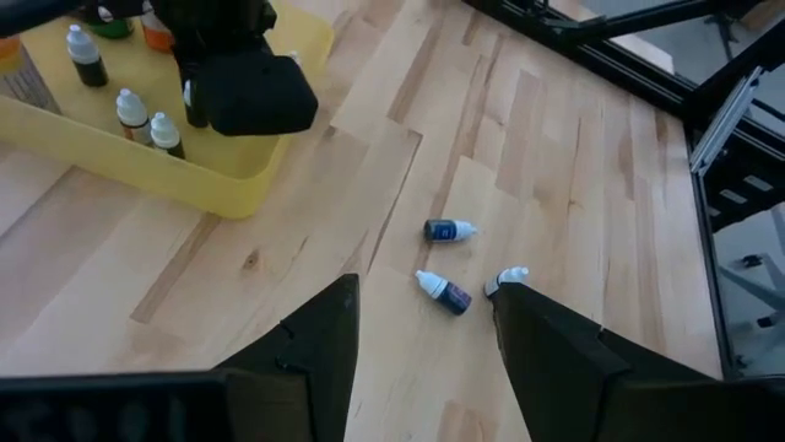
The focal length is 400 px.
In the image, the sideways direction toward the small bottle at x=443, y=290 for the gripper is right.
To avoid the yellow tray at x=218, y=182, the gripper should sidestep right.
Sliding the yellow tray at x=218, y=182 over to the small bottle at x=443, y=290 would move it in the image in this vertical direction: down.
